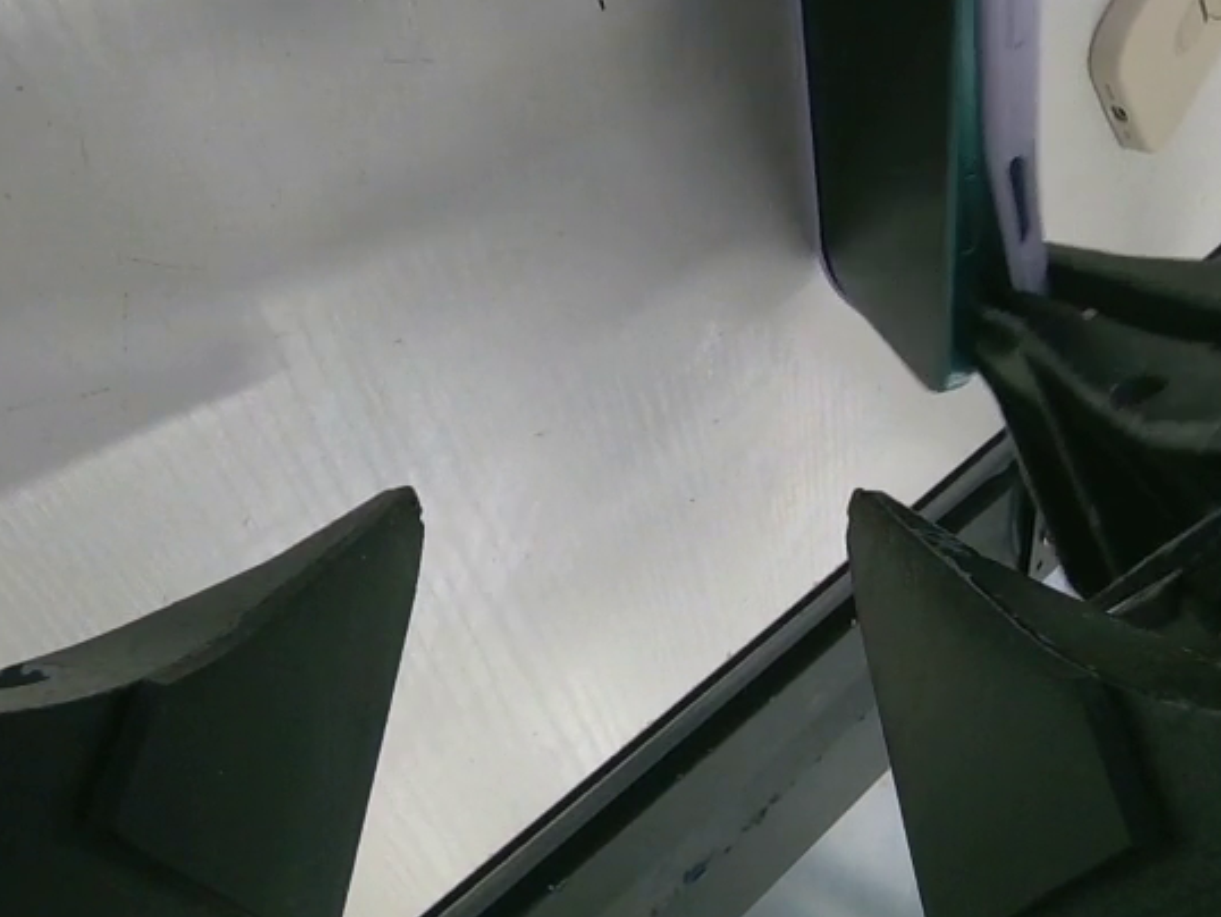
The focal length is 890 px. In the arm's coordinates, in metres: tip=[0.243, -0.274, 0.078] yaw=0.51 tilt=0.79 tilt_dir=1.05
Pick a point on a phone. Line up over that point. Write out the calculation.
Phone: at (888, 101)
Spot straight below the gripper: (444, 378)
Error right in the picture: about 0.077 m
Error up in the picture: about 0.054 m
Picture right, in the arm's axes = (cos(yaw), sin(yaw)) = (cos(0.51), sin(0.51)) = (0.873, 0.488)
Picture up, in the arm's axes = (-sin(yaw), cos(yaw)) = (-0.488, 0.873)
Move = error right * picture right + error up * picture up = 0.077 * (0.873, 0.488) + 0.054 * (-0.488, 0.873) = (0.041, 0.085) m
Goal = tip + move = (0.243, -0.274) + (0.041, 0.085) = (0.284, -0.189) m
Length of the move = sqrt(0.041^2 + 0.085^2) = 0.094 m
Lined up before the move (within 0.02 m)? 0.094 >= 0.02, so no
